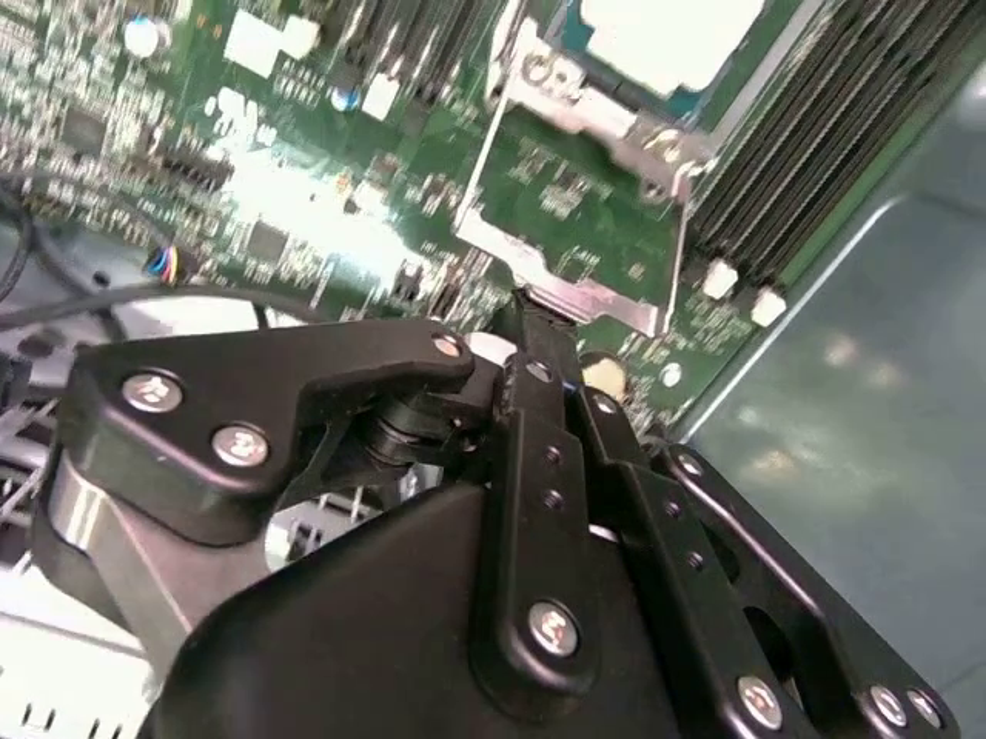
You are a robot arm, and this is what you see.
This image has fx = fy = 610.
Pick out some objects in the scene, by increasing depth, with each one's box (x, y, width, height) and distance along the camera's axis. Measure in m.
1. black memory slot: [328, 0, 59, 88], 0.157 m
2. black memory slot: [345, 0, 54, 82], 0.164 m
3. black memory slot: [401, 0, 64, 88], 0.166 m
4. black memory slot: [416, 0, 69, 105], 0.170 m
5. black memory slot: [750, 6, 213, 271], 0.176 m
6. black memory slot: [727, 0, 200, 268], 0.178 m
7. black cable: [0, 168, 173, 80], 0.185 m
8. black memory slot: [693, 0, 170, 240], 0.190 m
9. green circuit board: [0, 0, 800, 430], 0.193 m
10. black cable: [34, 226, 94, 116], 0.194 m
11. black memory slot: [764, 6, 220, 270], 0.199 m

